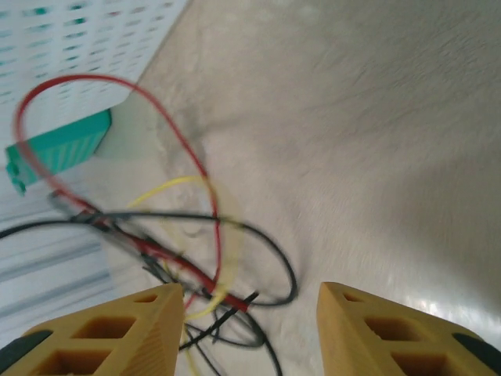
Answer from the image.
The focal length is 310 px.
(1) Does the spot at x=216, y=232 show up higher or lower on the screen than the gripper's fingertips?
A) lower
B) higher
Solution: B
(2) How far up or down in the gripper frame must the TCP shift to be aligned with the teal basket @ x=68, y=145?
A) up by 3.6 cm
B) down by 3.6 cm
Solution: B
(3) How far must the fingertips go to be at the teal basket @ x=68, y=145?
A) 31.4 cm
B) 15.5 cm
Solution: A
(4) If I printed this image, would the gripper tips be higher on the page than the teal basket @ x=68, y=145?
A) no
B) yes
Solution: A
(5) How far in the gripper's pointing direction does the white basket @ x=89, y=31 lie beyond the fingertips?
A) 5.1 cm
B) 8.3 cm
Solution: B
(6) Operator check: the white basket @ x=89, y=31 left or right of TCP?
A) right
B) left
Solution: B
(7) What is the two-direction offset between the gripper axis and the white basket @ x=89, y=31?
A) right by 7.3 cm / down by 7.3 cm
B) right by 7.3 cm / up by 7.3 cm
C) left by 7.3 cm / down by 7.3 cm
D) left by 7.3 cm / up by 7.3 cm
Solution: D
